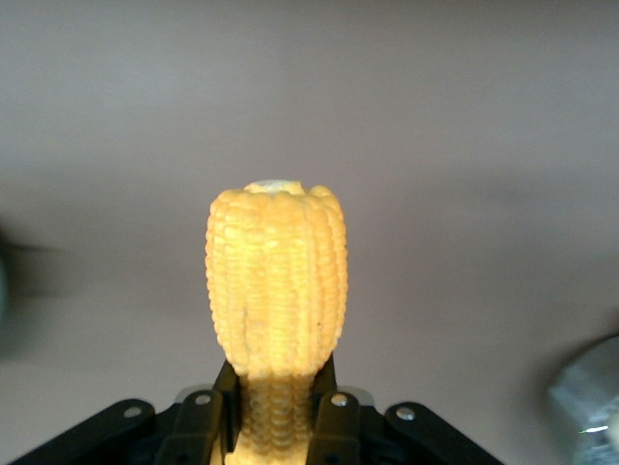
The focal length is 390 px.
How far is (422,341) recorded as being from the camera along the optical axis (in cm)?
50.0

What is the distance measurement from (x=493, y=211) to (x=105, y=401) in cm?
59.7

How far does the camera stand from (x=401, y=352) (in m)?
0.507

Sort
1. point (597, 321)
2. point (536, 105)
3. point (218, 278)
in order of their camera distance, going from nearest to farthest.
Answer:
point (218, 278) < point (536, 105) < point (597, 321)

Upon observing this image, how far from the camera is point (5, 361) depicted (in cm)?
55.8

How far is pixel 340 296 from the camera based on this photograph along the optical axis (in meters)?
0.135

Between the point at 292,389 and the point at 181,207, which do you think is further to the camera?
the point at 181,207

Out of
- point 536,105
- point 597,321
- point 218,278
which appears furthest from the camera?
point 597,321

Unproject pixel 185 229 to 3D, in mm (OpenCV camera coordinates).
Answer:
(-154, -4, 480)

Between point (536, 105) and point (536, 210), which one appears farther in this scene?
point (536, 210)

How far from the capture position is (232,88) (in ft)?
1.402

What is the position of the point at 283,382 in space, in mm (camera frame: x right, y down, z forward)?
(-9, 50, 128)

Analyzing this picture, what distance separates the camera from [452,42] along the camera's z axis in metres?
0.398

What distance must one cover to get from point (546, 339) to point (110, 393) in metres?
0.607

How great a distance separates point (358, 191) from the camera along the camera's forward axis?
450 millimetres

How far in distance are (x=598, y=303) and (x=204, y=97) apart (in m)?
0.530

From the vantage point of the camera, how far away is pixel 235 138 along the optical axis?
0.443 metres

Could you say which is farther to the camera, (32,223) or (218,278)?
(32,223)

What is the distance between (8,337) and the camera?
54.6 cm

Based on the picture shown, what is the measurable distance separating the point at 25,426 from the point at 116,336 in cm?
23.7

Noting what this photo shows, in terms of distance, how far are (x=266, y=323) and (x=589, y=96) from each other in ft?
1.480

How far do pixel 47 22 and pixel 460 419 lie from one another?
70.8 cm

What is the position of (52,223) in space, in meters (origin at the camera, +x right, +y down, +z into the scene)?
(-0.330, -0.012, 0.490)
